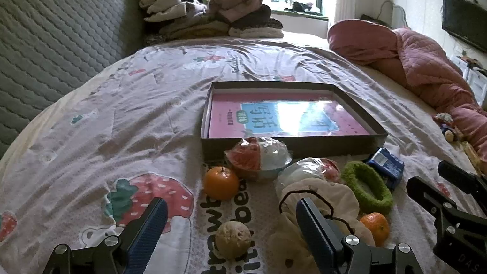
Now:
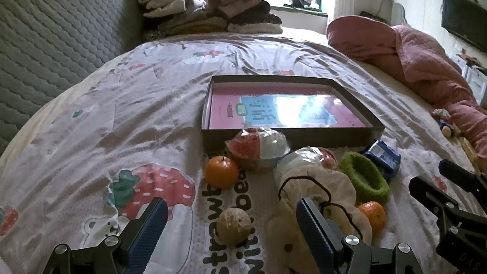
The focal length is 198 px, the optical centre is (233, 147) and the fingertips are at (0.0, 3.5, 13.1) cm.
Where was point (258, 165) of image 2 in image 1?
[258, 176]
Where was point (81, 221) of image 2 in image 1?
[79, 231]
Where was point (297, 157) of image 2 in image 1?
[299, 169]
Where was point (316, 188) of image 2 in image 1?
[319, 202]
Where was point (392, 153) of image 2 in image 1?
[396, 161]
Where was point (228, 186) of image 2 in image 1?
[228, 197]
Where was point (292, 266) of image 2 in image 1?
out of view
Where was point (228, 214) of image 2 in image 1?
[227, 227]
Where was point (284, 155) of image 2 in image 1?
[285, 165]
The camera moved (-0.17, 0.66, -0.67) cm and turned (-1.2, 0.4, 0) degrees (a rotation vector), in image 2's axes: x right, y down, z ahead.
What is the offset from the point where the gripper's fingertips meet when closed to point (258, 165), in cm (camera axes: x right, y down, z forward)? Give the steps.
Match in image 1: (258, 176)
Lens distortion: small
Corrected for the turn = (258, 176) rotated by (1.2, -0.4, 0) degrees = (257, 172)
Disparity in y = 172 - 165 = 7 px, too small to triangulate
Estimated depth ≈ 22.1 cm
Right of the camera = (x - centre x) * depth / focal length = (258 - 233) * 22.1 / 198 = 2.8 cm
Down from the camera = (y - centre y) * depth / focal length = (165 - 147) * 22.1 / 198 = 2.0 cm
Offset = (right, down, depth) - fingertips = (2.8, 2.0, 22.1) - (0.0, 3.5, 13.1) = (2.8, -1.5, 9.0) cm
Between the fingers? no
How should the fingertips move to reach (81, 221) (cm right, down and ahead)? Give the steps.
Match in image 1: (79, 231)
Lens distortion: too large to triangulate
Estimated depth ≈ 16.8 cm
Right of the camera ≈ -17.8 cm
Down from the camera ≈ 8.7 cm
Offset = (right, down, depth) - fingertips = (-17.8, 8.7, 16.8) - (0.0, 3.5, 13.1) = (-17.8, 5.2, 3.7) cm
Between the fingers? no
